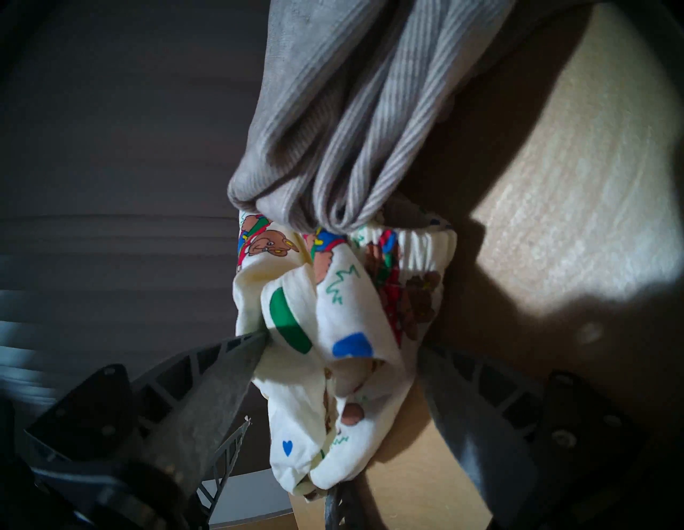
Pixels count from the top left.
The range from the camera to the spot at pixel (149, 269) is 940 mm.
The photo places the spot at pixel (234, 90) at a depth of 684 mm.
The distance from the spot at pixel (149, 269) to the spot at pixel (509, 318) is 1169 mm.
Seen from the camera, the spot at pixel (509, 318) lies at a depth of 76 mm.
